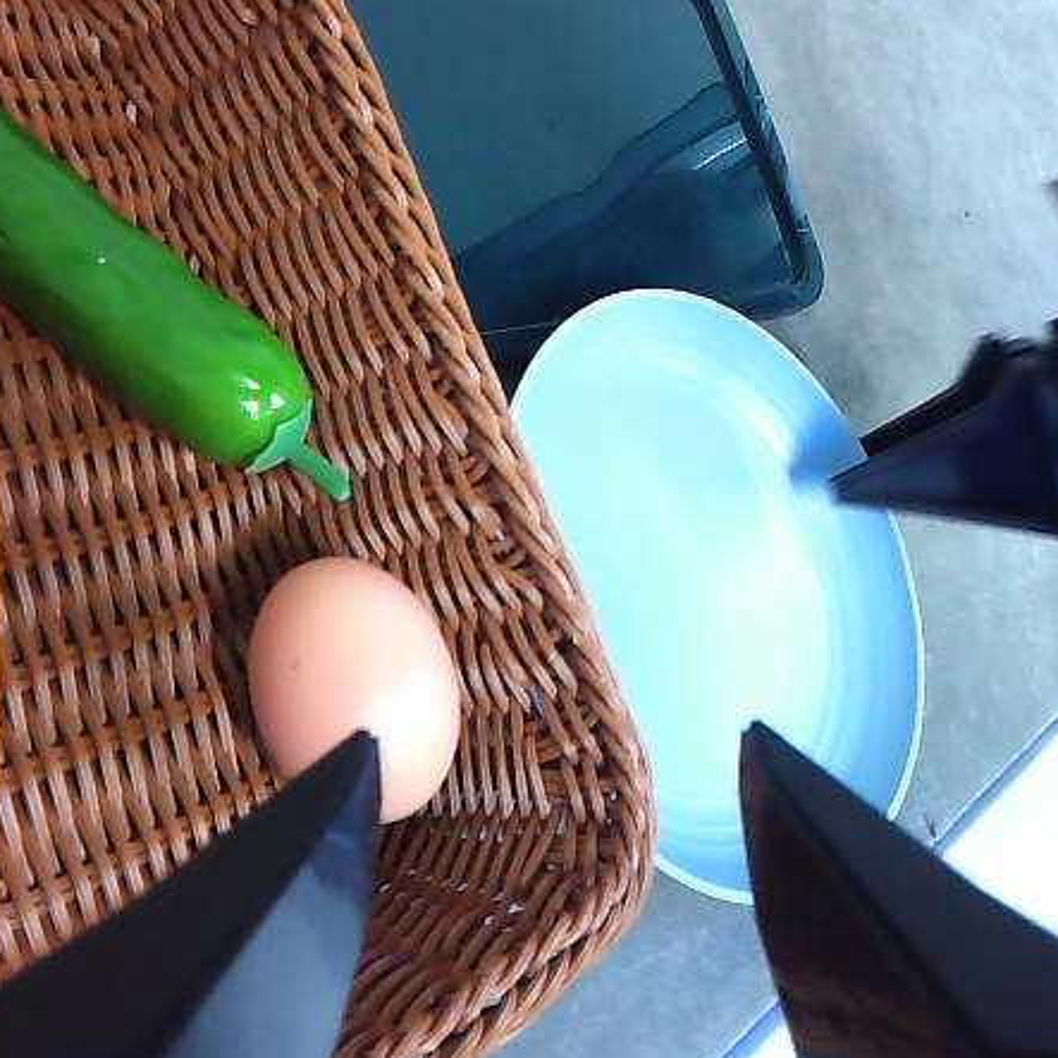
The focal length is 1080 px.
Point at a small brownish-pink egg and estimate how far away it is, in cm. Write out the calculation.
Location: (357, 679)
Endpoints: (249, 639), (460, 728)
Size in the image = sqrt((460 - 249)^2 + (728 - 639)^2) = 229 px
True size: about 5.1 cm
Distance from the camera = focal length * true size / size in the image = 1080 * 5.1 / 229 = 24.1 cm
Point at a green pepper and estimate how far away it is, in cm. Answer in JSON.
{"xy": [44, 232], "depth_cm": 22.9}
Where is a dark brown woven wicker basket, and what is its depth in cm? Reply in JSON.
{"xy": [495, 521], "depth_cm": 26.1}
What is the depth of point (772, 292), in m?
0.458
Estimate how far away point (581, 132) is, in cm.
40.9
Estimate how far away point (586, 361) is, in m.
0.361
